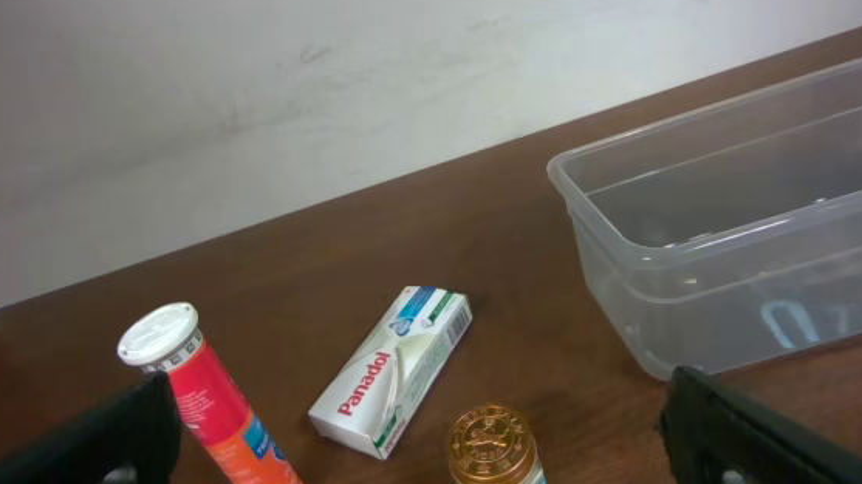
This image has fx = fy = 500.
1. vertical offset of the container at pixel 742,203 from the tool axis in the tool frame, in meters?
down by 0.074 m
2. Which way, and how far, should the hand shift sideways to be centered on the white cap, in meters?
left by 0.105 m
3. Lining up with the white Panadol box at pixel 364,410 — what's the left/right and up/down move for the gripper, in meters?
left by 0.035 m, down by 0.153 m
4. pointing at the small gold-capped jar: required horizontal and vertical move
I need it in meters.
right by 0.029 m, down by 0.109 m
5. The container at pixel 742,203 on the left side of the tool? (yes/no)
no
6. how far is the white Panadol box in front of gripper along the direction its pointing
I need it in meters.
0.138 m
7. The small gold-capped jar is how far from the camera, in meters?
0.206 m
